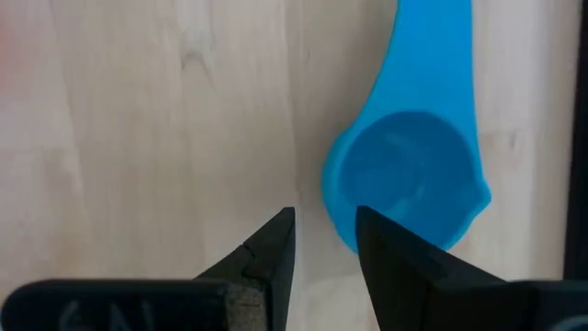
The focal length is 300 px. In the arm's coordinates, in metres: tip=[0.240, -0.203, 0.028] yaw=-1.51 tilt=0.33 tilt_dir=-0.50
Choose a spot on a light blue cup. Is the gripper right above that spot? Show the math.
Light blue cup: at (414, 175)
Spot straight below the gripper: (304, 197)
Gap right in the picture ≈ 0.050 m
Gap up in the picture ≈ 0.012 m
Picture right, in the arm's axes = (cos(yaw), sin(yaw)) = (cos(-1.51), sin(-1.51)) = (0.061, -0.998)
Picture up, in the arm's axes = (-sin(yaw), cos(yaw)) = (0.998, 0.061)
Move = gap right × picture right + gap up × picture up = 0.050 × (0.061, -0.998) + 0.012 × (0.998, 0.061) = (0.015, -0.049) m
Goal = tip + move = (0.240, -0.203) + (0.015, -0.049) = (0.255, -0.252) m
Distance to move = √(0.015² + (-0.049)²) = 0.051 m
Lined up (within 0.02 m)? 0.051 ≥ 0.02, so no
